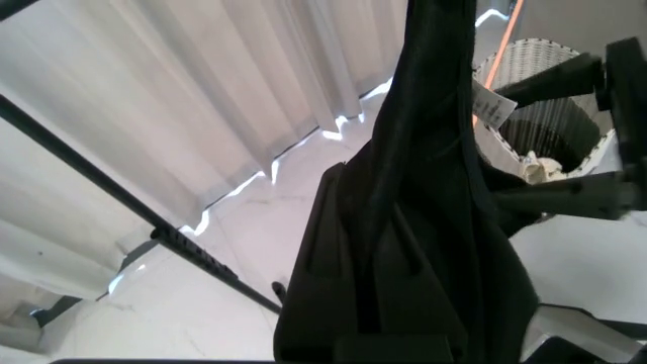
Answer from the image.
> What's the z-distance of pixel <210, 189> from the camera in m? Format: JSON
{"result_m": 1.59}
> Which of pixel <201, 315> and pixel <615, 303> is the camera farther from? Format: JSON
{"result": "pixel <201, 315>"}
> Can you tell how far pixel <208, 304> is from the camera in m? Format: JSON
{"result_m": 1.33}
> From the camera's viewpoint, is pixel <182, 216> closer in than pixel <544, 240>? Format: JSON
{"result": false}
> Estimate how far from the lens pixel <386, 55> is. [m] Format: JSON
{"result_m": 1.65}
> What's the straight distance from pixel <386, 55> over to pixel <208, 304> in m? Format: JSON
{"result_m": 1.42}
